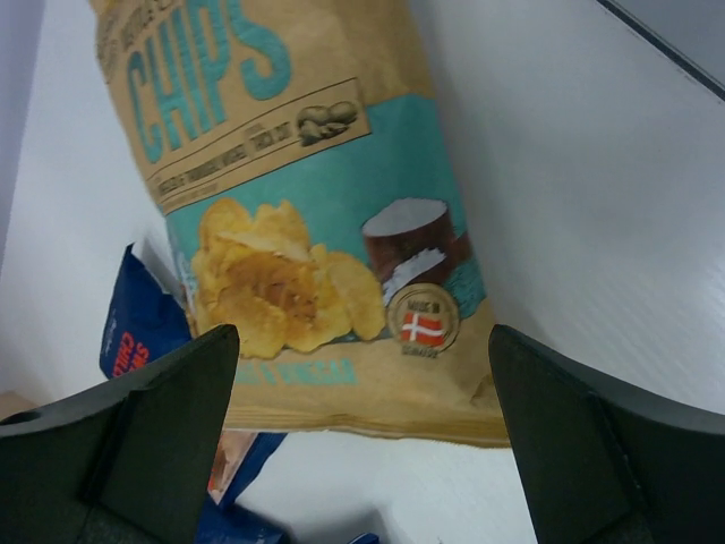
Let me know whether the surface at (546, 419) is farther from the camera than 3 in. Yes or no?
yes
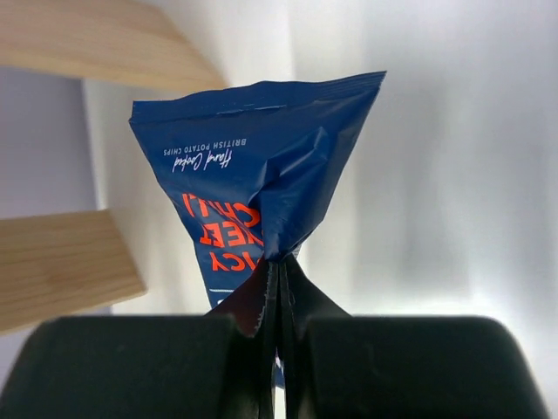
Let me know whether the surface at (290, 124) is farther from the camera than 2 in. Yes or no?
yes
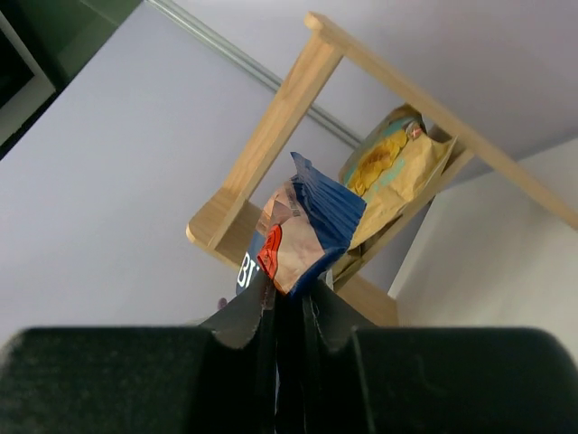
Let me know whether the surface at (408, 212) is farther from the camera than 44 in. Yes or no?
no
